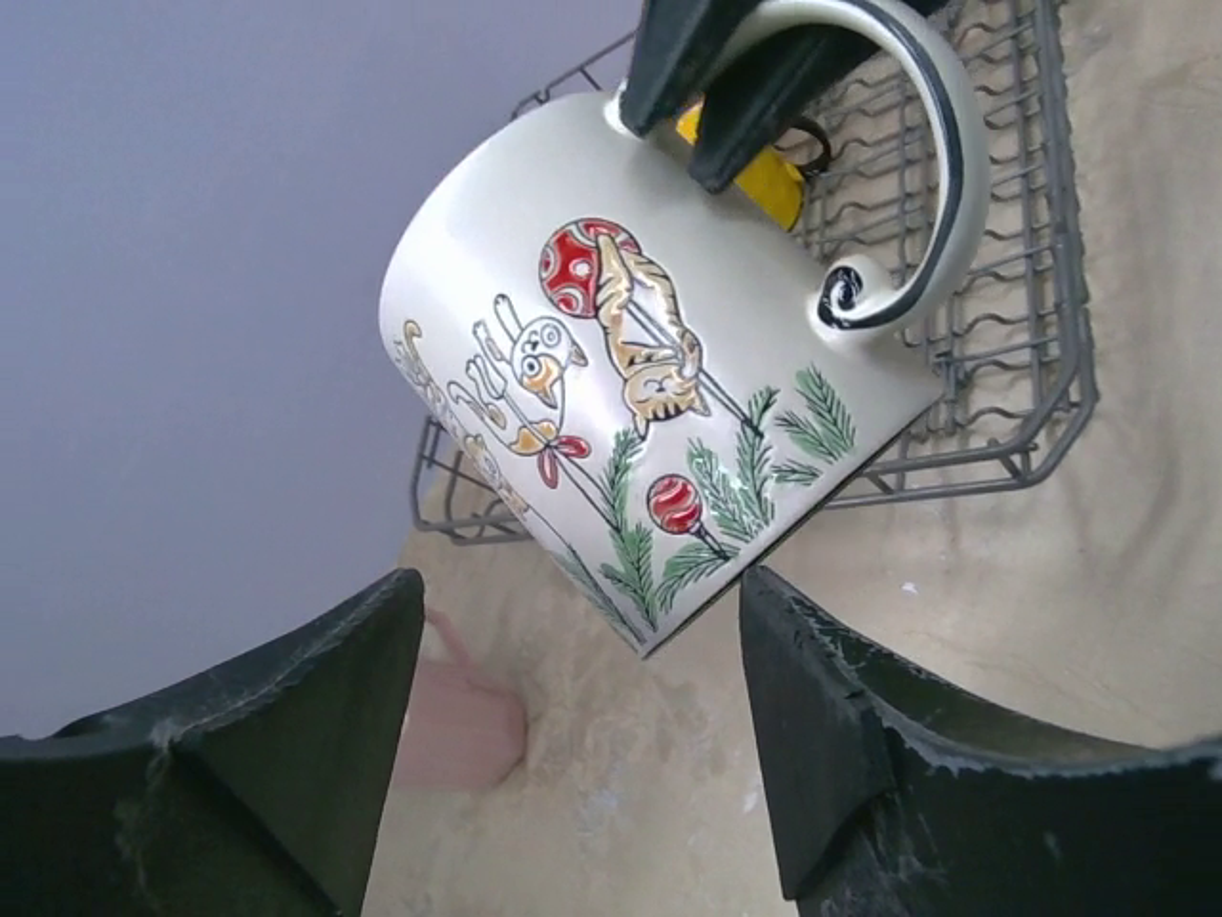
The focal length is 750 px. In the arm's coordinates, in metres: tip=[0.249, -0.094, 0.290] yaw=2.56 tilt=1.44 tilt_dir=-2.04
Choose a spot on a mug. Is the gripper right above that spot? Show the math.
Mug: at (663, 383)
Where the gripper would land: (619, 607)
Error right in the picture ≈ 0.027 m
Error up in the picture ≈ 0.036 m
Picture right, in the arm's axes = (cos(yaw), sin(yaw)) = (cos(2.56), sin(2.56)) = (-0.836, 0.549)
Picture up, in the arm's axes = (-sin(yaw), cos(yaw)) = (-0.549, -0.836)
Move = error right · picture right + error up · picture up = 0.027 · (-0.836, 0.549) + 0.036 · (-0.549, -0.836) = (-0.042, -0.015) m
New position = tip + move = (0.249, -0.094) + (-0.042, -0.015) = (0.207, -0.109) m
Distance to move = √((-0.042)² + (-0.015)²) = 0.045 m
Lined up (within 0.02 m)? 0.045 ≥ 0.02, so no
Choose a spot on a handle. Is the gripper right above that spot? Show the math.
Handle: at (860, 306)
Where the gripper would land: (619, 607)
Error right in the picture ≈ 0.062 m
Error up in the picture ≈ 0.049 m
Picture right, in the arm's axes = (cos(yaw), sin(yaw)) = (cos(2.56), sin(2.56)) = (-0.836, 0.549)
Picture up, in the arm's axes = (-sin(yaw), cos(yaw)) = (-0.549, -0.836)
Move = error right · picture right + error up · picture up = 0.062 · (-0.836, 0.549) + 0.049 · (-0.549, -0.836) = (-0.079, -0.007) m
New position = tip + move = (0.249, -0.094) + (-0.079, -0.007) = (0.170, -0.101) m
Distance to move = √((-0.079)² + (-0.007)²) = 0.079 m
Lined up (within 0.02 m)? 0.079 ≥ 0.02, so no
